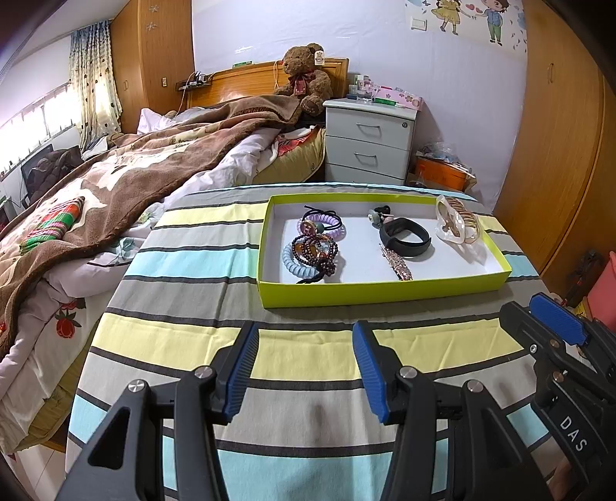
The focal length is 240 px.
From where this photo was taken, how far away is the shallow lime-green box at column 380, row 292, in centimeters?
About 19.8 cm from the camera.
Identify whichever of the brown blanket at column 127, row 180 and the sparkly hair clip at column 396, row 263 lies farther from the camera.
The brown blanket is further.
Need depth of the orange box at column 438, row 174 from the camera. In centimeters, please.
Estimated at 101.8 cm.
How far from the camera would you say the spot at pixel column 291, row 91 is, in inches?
The camera is 39.5 in from the spot at pixel column 291, row 91.
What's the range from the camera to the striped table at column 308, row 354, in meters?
It's about 0.178 m away.
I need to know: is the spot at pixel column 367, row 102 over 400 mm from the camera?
yes
